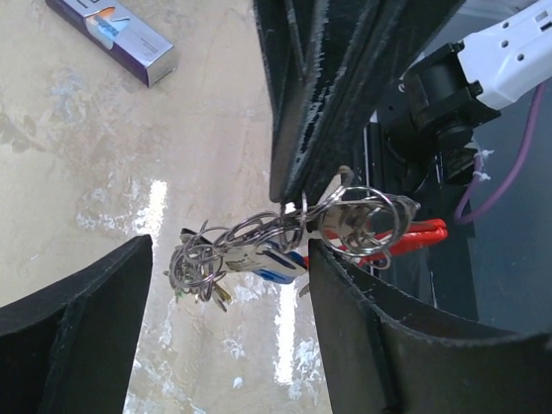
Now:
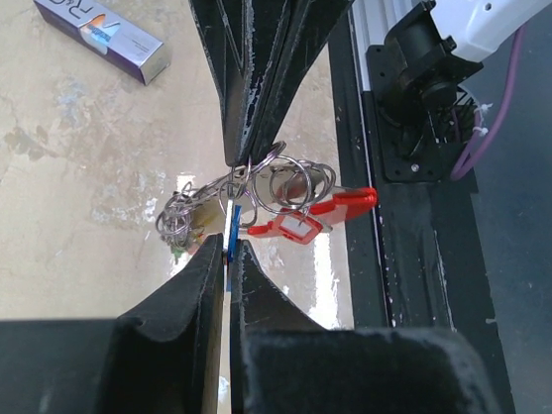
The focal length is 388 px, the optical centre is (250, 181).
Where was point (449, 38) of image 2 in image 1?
[476, 82]
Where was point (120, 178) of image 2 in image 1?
[111, 183]
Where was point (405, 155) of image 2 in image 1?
[408, 192]
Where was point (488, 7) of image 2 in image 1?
[520, 58]
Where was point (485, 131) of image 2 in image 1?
[485, 176]
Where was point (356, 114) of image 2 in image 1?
[361, 144]
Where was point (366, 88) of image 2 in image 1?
[373, 119]
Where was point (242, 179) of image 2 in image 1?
moved
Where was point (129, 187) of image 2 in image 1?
[120, 193]
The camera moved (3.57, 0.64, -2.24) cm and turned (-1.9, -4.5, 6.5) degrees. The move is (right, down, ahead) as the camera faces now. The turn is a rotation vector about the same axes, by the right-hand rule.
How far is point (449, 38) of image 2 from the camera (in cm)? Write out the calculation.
Same point in image 1: (476, 82)
Lens distortion: small
Without the rotation = (476, 82) rotated by (1.9, 4.5, -6.5) degrees = (507, 34)
Shift in x = 507 - 449 = 58 px
Pixels from centre = 507 - 250 = 257 px
Depth = (focal length × move right - pixels from centre × move ahead) / shift = (388 × 3.57 - 257 × (-2.24)) / 58 = (1385.16 - (-575.68)) / 58 = 1960.84 / 58 = 33.8 cm
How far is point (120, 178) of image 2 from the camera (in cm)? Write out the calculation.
Same point in image 1: (111, 183)
Lens distortion: small
Without the rotation = (111, 183) rotated by (1.9, 4.5, -6.5) degrees = (145, 184)
Shift in x = 145 - 120 = 25 px
Pixels from centre = 145 - 250 = -105 px
Depth = (focal length × move right - pixels from centre × move ahead) / shift = (388 × 3.57 - (-105) × (-2.24)) / 25 = (1385.16 - 235.2) / 25 = 1149.96 / 25 = 46.0 cm
